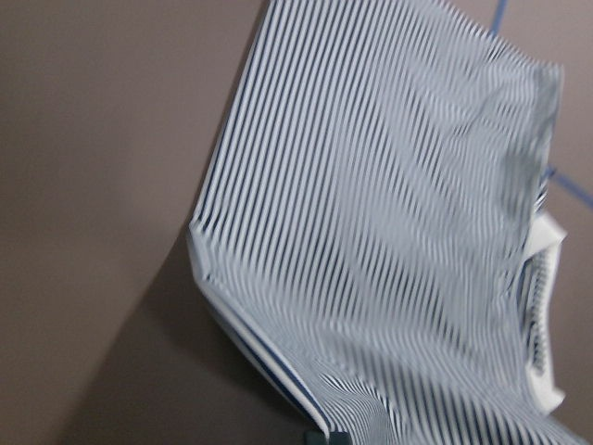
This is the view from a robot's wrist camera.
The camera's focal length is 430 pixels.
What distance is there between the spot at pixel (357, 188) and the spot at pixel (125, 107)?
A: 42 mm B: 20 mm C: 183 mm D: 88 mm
C
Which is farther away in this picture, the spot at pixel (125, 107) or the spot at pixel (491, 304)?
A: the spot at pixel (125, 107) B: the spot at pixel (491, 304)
B
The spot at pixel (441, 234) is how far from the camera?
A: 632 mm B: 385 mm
B
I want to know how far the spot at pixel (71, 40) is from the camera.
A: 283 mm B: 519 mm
A
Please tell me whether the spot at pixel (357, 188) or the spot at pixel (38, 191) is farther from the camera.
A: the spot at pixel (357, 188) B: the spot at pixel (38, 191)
A
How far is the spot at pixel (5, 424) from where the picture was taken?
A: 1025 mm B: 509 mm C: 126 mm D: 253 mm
D
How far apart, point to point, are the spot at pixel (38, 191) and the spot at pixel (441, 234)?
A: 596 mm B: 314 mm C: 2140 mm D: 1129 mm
B
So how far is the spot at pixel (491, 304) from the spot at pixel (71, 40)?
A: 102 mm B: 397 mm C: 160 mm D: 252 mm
B
